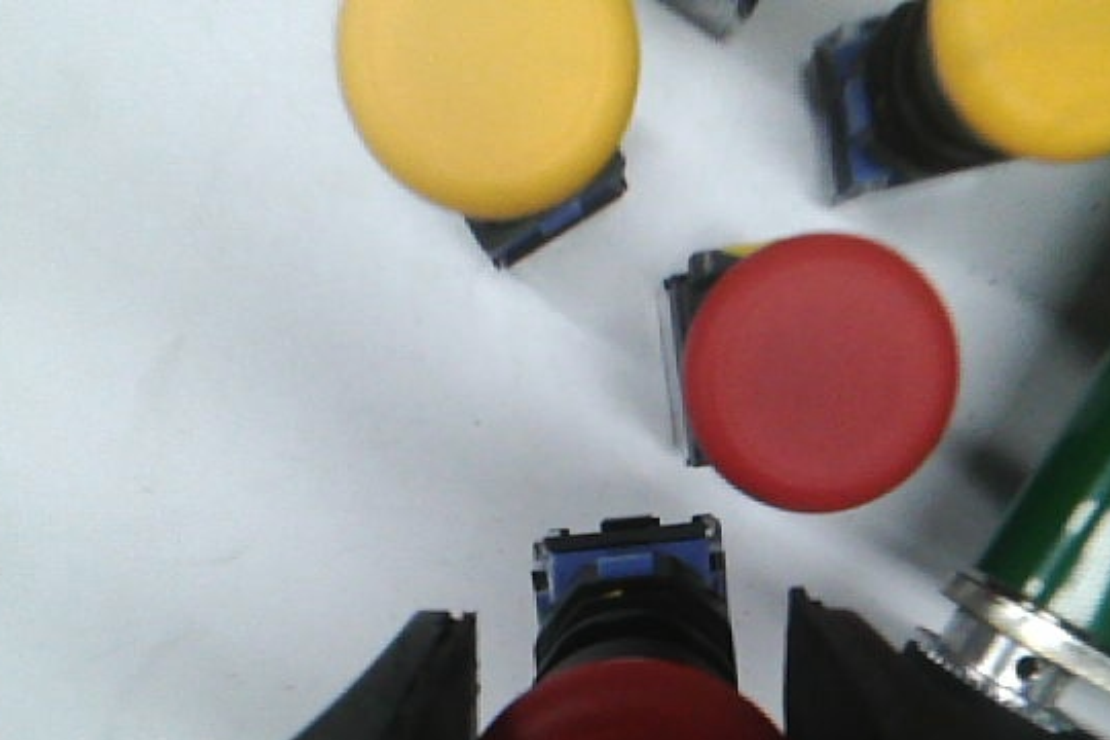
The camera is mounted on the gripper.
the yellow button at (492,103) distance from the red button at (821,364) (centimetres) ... 5.5
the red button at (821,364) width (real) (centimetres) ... 3.7
